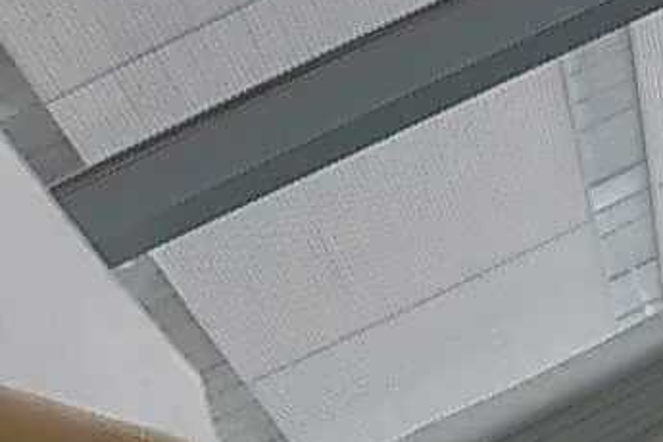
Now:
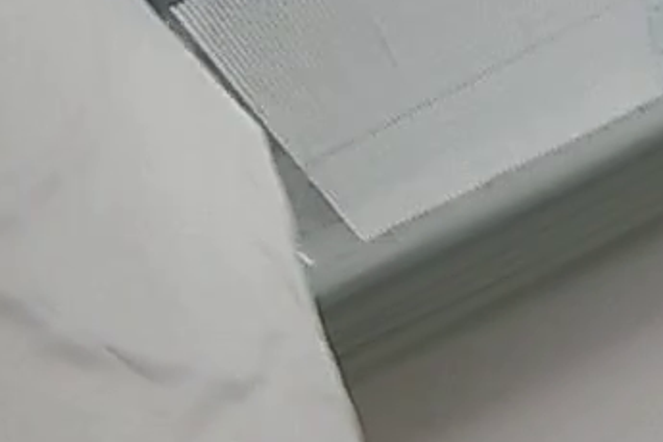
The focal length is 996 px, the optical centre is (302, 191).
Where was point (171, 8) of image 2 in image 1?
[127, 257]
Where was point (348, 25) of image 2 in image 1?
[290, 278]
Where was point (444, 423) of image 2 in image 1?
out of view
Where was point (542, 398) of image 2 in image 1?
out of view
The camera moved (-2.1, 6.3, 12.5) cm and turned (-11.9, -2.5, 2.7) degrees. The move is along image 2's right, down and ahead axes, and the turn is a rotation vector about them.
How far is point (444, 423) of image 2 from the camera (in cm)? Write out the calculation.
In image 1: out of view, so can't triangulate
Depth by eye ≈ 217.3 cm
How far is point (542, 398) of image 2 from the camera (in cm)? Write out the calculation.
In image 1: out of view, so can't triangulate
Depth by eye ≈ 210.6 cm
